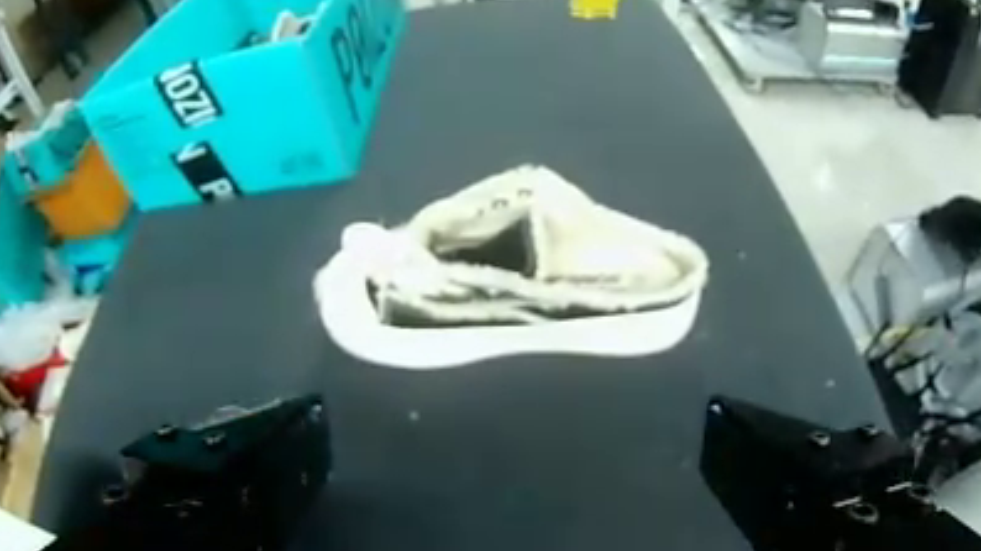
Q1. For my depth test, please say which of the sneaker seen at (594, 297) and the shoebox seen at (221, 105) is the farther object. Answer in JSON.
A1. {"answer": "shoebox"}

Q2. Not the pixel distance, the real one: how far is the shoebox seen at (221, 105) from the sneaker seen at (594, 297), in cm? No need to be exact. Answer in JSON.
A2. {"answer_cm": 37}

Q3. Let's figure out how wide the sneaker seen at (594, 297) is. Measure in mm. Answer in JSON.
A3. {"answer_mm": 118}

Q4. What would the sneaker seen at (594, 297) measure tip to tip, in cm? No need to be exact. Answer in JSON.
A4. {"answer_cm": 27}

